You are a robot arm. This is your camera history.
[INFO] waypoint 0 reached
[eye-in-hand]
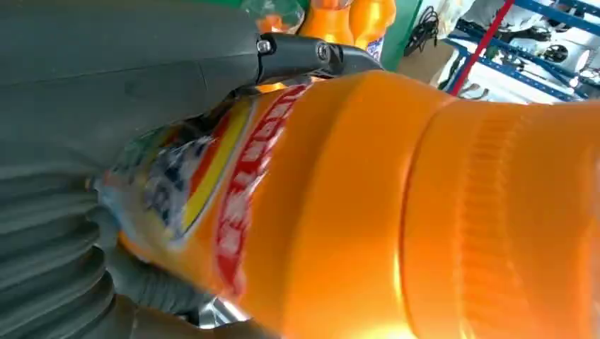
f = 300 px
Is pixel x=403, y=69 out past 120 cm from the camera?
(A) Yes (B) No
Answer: B
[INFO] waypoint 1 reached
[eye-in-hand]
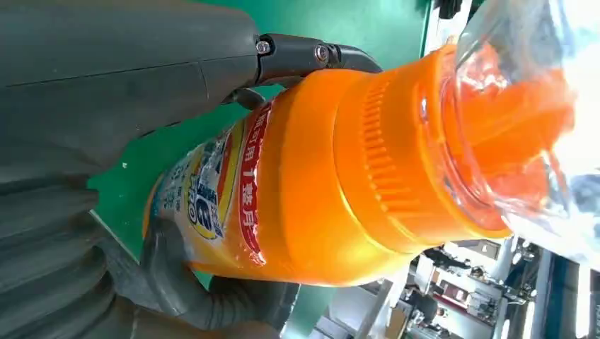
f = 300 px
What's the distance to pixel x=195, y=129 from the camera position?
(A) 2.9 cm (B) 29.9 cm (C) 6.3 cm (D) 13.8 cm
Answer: B
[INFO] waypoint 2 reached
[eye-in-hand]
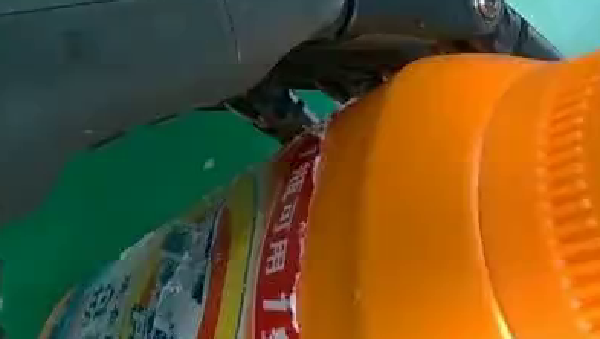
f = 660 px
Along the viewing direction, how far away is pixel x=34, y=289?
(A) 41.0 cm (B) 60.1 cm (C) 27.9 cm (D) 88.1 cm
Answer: C
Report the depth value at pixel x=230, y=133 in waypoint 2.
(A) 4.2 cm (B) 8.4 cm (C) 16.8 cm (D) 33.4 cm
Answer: D
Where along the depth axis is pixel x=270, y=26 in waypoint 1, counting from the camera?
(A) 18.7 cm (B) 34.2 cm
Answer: B
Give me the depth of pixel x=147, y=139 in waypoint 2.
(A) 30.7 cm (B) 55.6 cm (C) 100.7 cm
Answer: A
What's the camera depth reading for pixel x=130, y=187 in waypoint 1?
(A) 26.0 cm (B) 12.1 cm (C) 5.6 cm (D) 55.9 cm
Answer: A
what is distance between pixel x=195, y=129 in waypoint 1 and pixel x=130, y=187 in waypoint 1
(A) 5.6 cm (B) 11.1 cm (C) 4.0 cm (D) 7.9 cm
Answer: D
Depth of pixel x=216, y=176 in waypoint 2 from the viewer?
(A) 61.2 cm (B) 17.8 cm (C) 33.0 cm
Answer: C
